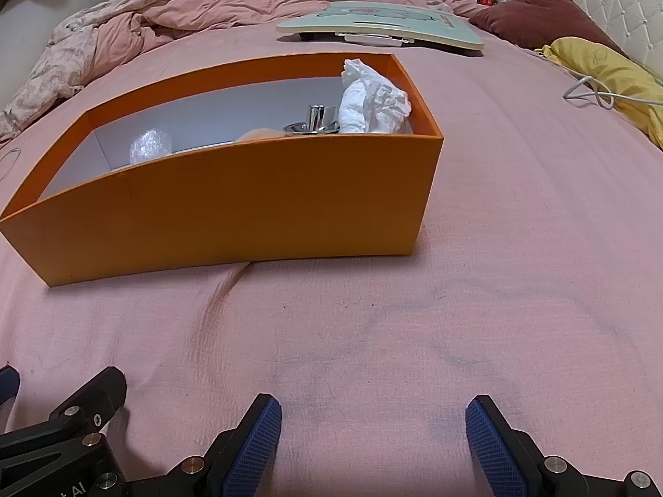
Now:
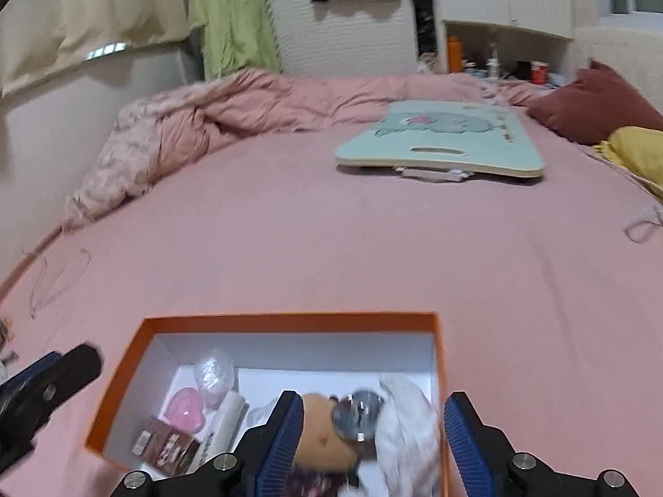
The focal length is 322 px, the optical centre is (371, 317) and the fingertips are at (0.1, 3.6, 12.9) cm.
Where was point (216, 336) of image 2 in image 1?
[154, 110]
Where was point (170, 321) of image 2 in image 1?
[108, 106]
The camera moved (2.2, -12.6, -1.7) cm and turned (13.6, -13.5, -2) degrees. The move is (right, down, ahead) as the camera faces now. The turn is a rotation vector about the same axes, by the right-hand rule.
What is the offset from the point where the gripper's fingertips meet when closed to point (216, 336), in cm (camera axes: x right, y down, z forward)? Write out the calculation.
In image 1: (154, 110)
Lens distortion: too large to triangulate
Depth by eye ≈ 24.0 cm
Right of the camera ≈ -12.5 cm
Down from the camera ≈ 1.5 cm
From the fingertips = (right, down, depth) − fingertips = (-12.5, 1.5, 24.0) − (0.1, 3.6, 12.9) = (-12.6, -2.1, 11.1) cm
Would closing now pinch that exact spot? no
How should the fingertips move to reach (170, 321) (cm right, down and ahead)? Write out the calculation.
In image 1: (108, 106)
Lens distortion: too large to triangulate
Depth by eye ≈ 23.1 cm
Right of the camera ≈ -16.8 cm
Down from the camera ≈ 0.3 cm
From the fingertips = (right, down, depth) − fingertips = (-16.8, 0.3, 23.1) − (0.1, 3.6, 12.9) = (-16.9, -3.3, 10.2) cm
Would closing now pinch that exact spot? no
